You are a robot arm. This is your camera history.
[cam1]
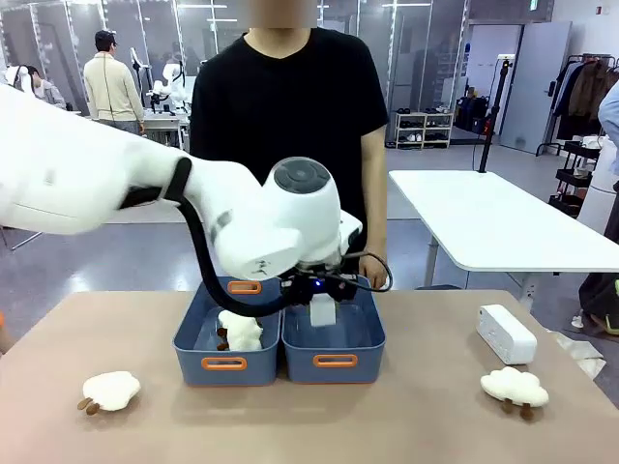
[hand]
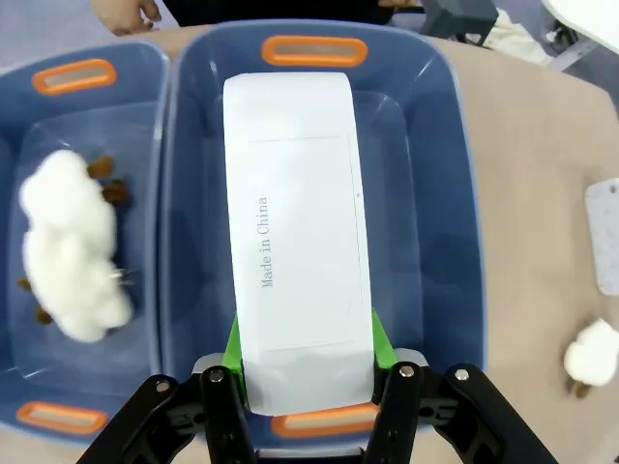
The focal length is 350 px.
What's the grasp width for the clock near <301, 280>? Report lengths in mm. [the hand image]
47 millimeters
